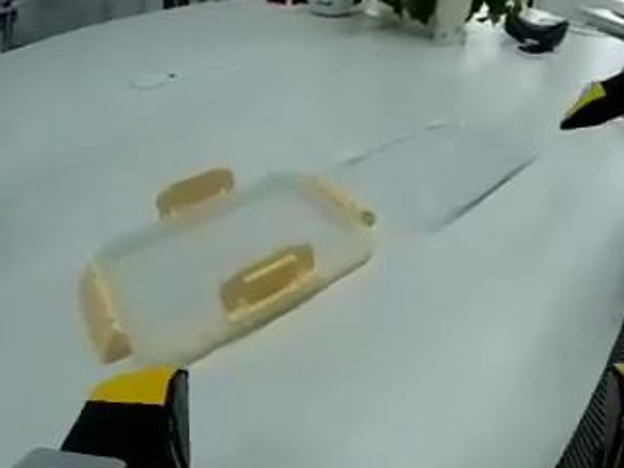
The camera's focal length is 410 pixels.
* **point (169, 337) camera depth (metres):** 0.221
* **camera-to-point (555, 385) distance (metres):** 0.188
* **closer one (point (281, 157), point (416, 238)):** point (416, 238)
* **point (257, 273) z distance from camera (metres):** 0.217
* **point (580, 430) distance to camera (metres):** 0.164
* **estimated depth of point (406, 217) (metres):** 0.305
